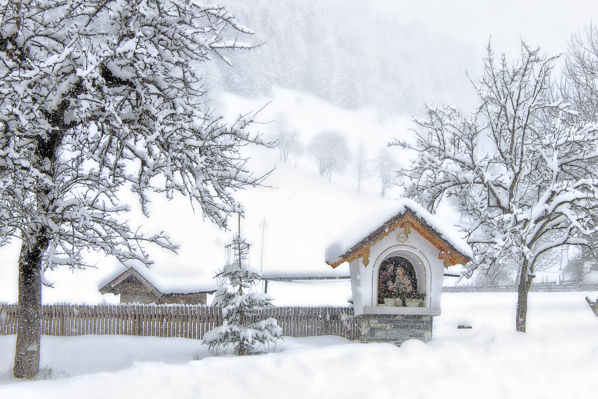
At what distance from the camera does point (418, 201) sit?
1441 cm

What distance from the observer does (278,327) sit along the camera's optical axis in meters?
10.9

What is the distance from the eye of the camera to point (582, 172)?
45.1 feet

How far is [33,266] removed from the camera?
27.7 feet

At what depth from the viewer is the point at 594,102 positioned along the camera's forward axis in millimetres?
15859

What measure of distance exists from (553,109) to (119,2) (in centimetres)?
1379

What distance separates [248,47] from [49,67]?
3290 millimetres

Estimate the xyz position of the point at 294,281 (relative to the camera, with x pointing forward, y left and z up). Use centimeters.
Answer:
(1245, 11, -219)

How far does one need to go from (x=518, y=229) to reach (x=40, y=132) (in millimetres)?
10920

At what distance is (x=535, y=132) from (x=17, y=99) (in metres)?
12.5

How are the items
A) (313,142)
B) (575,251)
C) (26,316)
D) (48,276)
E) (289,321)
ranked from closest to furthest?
(26,316), (289,321), (48,276), (575,251), (313,142)

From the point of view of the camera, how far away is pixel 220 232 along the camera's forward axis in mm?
41906

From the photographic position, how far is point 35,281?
8484 millimetres

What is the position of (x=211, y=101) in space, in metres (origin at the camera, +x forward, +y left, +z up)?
(65.12, 12.28, 13.68)

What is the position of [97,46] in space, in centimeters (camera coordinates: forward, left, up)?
(808, 350, 265)

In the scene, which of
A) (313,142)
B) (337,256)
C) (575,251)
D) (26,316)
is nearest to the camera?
(26,316)

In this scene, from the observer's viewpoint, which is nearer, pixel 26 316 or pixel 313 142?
pixel 26 316

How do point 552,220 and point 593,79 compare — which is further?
point 593,79

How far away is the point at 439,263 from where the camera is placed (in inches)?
431

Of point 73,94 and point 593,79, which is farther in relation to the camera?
point 593,79

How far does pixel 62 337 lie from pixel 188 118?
933cm

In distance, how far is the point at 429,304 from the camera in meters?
10.9

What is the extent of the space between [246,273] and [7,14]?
699 centimetres
